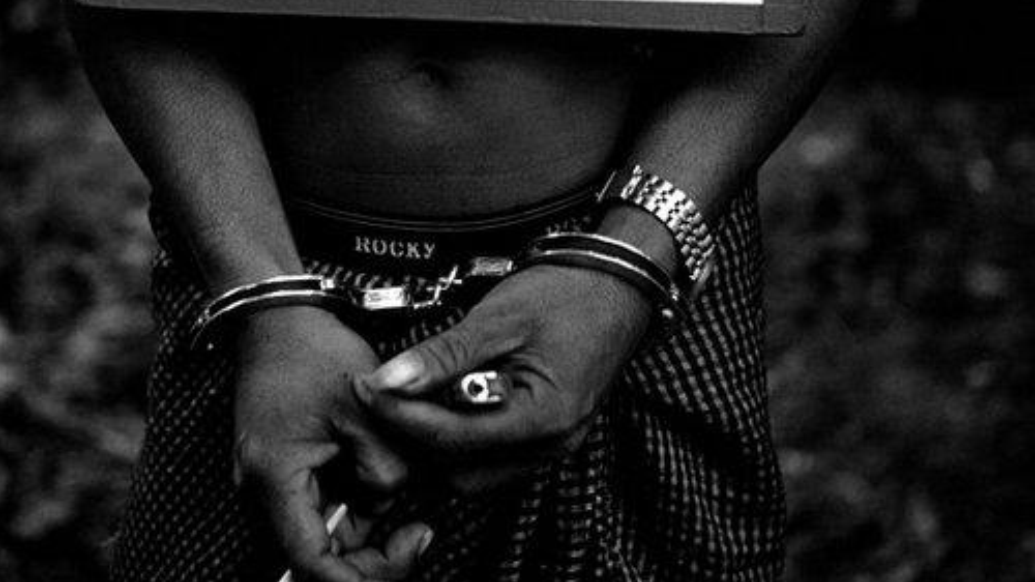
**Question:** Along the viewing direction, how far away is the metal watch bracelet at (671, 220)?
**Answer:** Approximately 1.30 m

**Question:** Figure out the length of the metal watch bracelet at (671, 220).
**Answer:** Approximately 0.06 m

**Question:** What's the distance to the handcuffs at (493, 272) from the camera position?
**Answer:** Approximately 1.32 m

